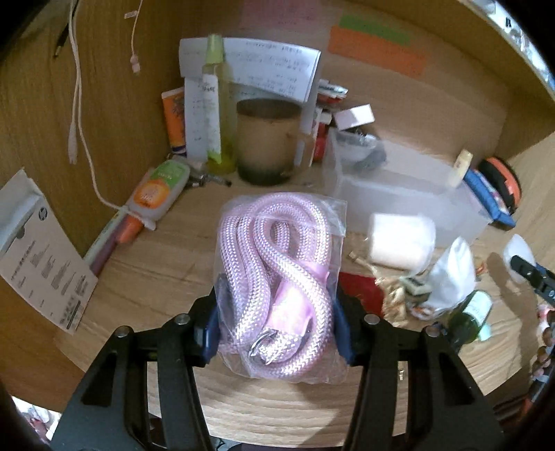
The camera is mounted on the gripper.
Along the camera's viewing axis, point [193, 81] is 25 centimeters out.
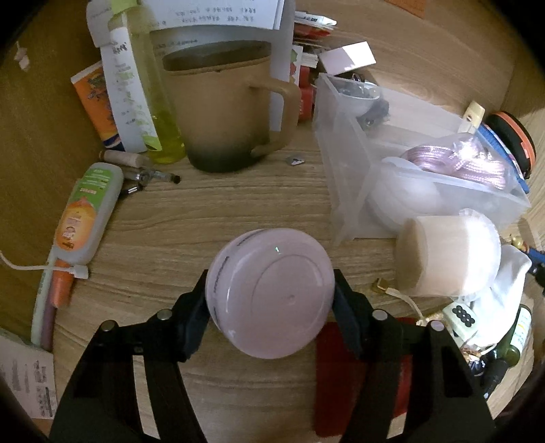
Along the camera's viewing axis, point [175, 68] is 10 centimeters out.
